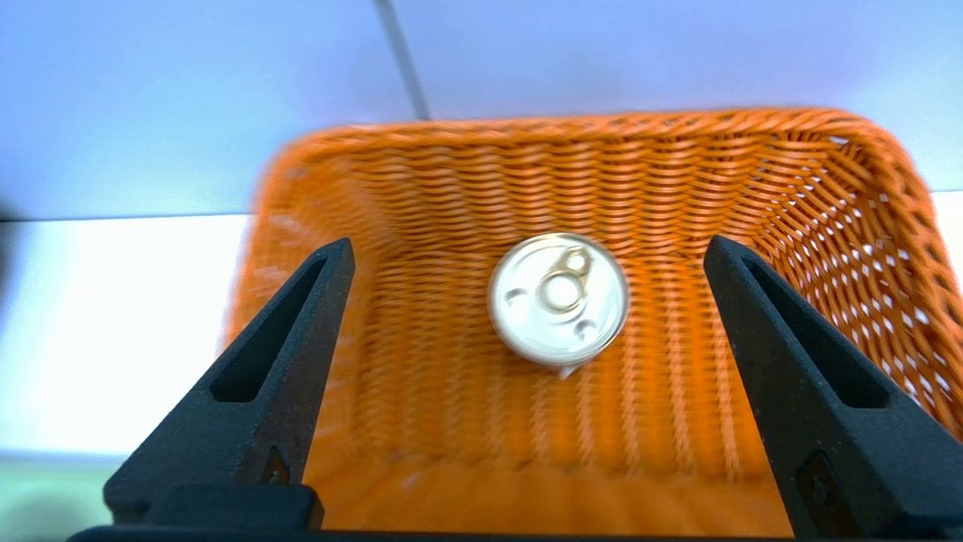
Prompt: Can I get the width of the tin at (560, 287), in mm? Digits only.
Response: 70

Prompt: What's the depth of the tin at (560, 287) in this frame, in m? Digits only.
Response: 0.244

